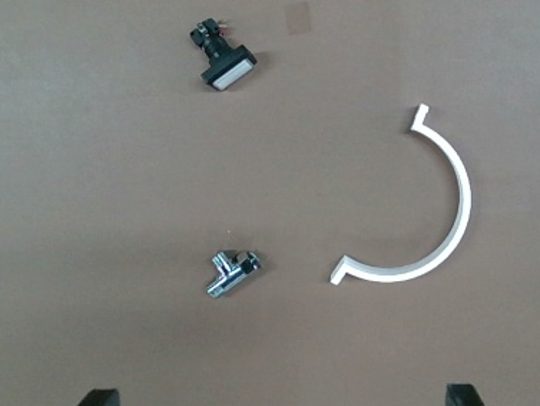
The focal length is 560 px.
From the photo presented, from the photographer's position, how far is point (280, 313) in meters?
0.57

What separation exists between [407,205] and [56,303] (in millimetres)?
383

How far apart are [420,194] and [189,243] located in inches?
9.41

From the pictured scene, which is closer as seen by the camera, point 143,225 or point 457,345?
point 457,345

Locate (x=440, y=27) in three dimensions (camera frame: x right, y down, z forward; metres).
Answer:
(0.164, -0.168, 0.517)

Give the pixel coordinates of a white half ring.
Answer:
[464, 204]

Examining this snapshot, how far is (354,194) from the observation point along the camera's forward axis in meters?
0.55

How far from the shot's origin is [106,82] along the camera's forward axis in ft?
1.89

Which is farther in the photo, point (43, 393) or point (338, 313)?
point (43, 393)

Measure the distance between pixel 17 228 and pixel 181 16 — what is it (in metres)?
0.28

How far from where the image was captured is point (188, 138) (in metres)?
0.57

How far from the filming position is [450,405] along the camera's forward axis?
13.9 centimetres

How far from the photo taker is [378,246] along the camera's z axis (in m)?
0.55

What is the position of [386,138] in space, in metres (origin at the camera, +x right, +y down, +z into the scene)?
(0.114, -0.063, 0.537)

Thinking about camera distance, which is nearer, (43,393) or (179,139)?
(179,139)

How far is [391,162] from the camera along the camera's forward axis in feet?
1.77

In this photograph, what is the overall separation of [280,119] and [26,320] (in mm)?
347

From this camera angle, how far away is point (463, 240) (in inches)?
21.11
